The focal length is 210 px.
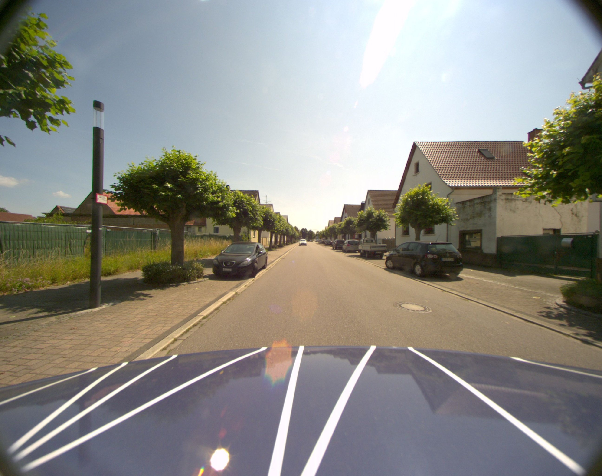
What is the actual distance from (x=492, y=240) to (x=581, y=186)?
828 cm

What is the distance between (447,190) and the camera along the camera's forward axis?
49.5ft

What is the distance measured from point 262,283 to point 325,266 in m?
5.56

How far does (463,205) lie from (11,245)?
2106cm

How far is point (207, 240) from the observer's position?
1739 cm

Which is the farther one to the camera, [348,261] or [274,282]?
[348,261]

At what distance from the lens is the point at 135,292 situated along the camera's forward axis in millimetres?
6437

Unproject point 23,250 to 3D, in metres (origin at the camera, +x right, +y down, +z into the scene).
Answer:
(-9.26, 0.33, 7.01)

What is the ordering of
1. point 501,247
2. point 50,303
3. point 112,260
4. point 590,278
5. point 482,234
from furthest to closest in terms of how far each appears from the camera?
point 482,234
point 501,247
point 112,260
point 590,278
point 50,303

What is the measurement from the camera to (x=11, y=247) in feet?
22.1

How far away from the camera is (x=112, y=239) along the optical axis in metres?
10.4

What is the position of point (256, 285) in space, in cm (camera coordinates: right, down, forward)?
(-172, 171, 802)

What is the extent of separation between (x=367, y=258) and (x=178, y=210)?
49.5 ft

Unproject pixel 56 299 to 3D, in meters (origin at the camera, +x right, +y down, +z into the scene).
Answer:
(-6.40, 1.55, 5.51)

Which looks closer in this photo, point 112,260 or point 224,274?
point 224,274

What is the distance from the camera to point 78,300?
5.53 meters

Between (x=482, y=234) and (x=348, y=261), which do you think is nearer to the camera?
(x=482, y=234)

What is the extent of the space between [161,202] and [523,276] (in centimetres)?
1476

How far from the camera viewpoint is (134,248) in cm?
1168

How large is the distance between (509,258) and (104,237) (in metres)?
19.8

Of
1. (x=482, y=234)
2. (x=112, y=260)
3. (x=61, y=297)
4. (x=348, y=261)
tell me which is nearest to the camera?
(x=61, y=297)

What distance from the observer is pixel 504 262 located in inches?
432

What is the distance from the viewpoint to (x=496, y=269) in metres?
11.2
